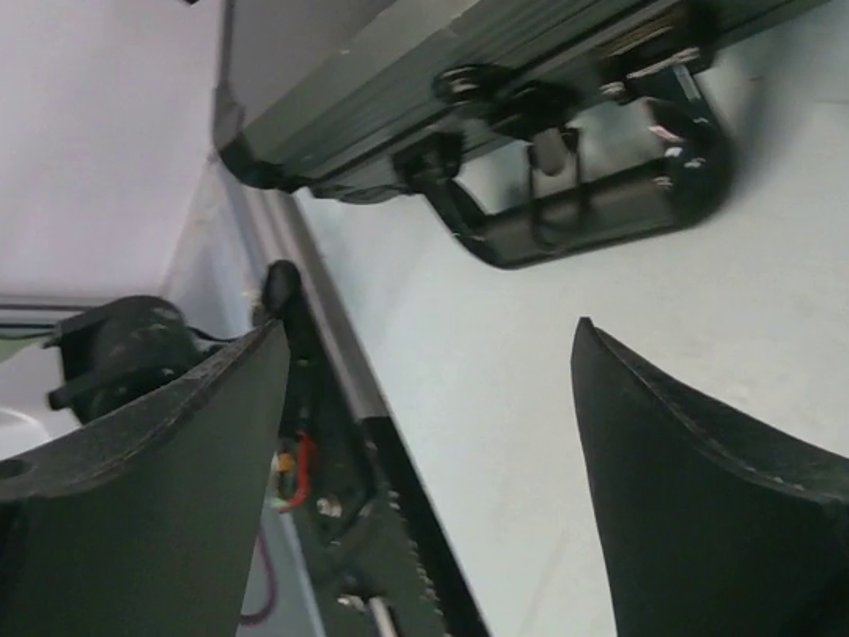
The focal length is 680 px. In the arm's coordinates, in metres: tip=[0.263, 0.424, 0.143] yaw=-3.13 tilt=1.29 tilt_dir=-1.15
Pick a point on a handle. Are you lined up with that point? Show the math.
Handle: at (580, 207)
Going straight down, the gripper lands at: (742, 353)
Gap right in the image: about -0.045 m
Gap up in the image: about 0.057 m
Image right, in the arm's axes = (cos(yaw), sin(yaw)) = (cos(-3.13), sin(-3.13)) = (-1.000, -0.012)
Image up, in the arm's axes = (-sin(yaw), cos(yaw)) = (0.012, -1.000)
Move = gap right * image right + gap up * image up = -0.045 * (-1.000, -0.012) + 0.057 * (0.012, -1.000) = (0.046, -0.056) m
New position = tip + move = (0.263, 0.424) + (0.046, -0.056) = (0.309, 0.368) m
Distance to move = sqrt(0.046^2 + (-0.056)^2) = 0.072 m
Lined up (within 0.02 m)? 0.072 >= 0.02, so no
